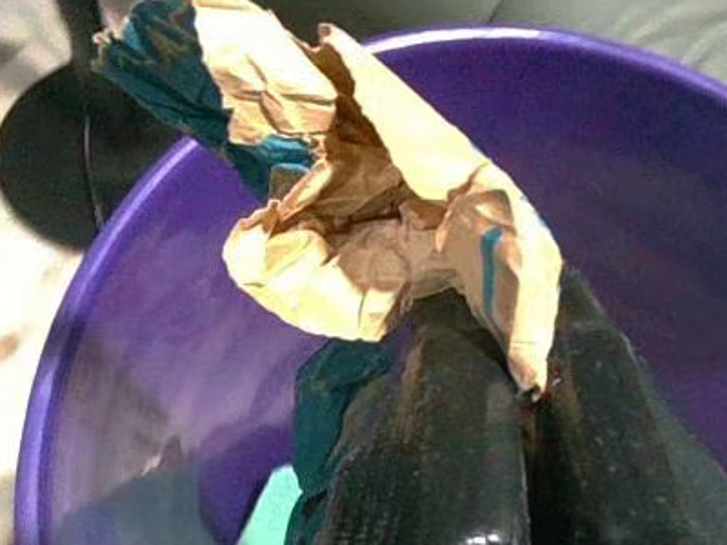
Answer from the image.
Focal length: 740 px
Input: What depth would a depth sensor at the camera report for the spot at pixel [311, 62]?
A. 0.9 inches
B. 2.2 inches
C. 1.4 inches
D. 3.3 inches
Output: D.
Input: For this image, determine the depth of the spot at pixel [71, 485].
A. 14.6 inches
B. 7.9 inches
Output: B.
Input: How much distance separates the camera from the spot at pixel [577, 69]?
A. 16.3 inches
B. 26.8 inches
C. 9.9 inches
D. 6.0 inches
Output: C.
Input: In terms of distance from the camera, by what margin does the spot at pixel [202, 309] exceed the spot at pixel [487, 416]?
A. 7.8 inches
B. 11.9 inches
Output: A.
